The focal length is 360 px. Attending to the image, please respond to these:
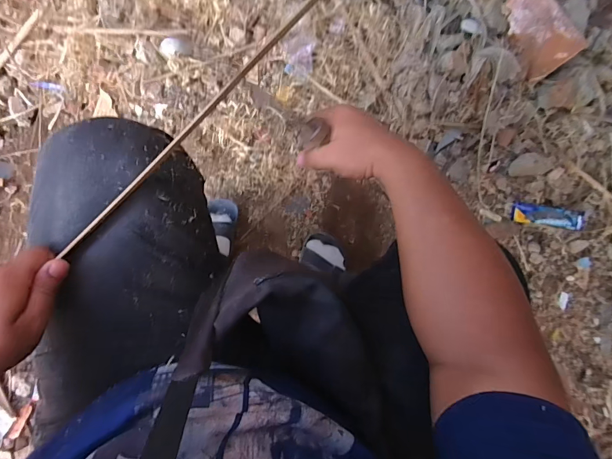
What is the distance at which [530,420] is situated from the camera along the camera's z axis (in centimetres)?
24.9

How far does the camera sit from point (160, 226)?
1.202ft

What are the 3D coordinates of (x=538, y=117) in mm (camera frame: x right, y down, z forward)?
(566, -272, 888)

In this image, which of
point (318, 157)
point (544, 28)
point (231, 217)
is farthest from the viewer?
point (544, 28)

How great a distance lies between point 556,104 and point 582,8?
21.1 cm

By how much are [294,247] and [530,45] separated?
29.56 inches

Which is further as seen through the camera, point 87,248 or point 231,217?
point 231,217

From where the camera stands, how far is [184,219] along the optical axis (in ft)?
1.267

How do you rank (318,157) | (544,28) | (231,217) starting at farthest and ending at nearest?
(544,28), (231,217), (318,157)

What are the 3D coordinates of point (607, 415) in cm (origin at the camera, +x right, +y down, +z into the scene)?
(71.2, 44.2, 85.5)

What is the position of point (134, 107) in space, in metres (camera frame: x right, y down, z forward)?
(-0.368, -0.261, 0.767)

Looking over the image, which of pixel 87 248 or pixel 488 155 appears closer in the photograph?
pixel 87 248

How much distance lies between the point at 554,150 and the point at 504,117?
162mm

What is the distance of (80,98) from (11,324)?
0.632 meters

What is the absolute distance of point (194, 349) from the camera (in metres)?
0.271

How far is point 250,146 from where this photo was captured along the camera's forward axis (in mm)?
809

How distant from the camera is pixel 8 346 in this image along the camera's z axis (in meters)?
0.290

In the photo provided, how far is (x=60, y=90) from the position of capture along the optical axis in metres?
0.749

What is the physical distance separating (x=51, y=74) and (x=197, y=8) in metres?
0.338

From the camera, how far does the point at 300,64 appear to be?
0.821 m

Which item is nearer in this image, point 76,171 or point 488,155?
point 76,171

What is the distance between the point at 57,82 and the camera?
2.462 ft

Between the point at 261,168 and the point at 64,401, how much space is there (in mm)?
566
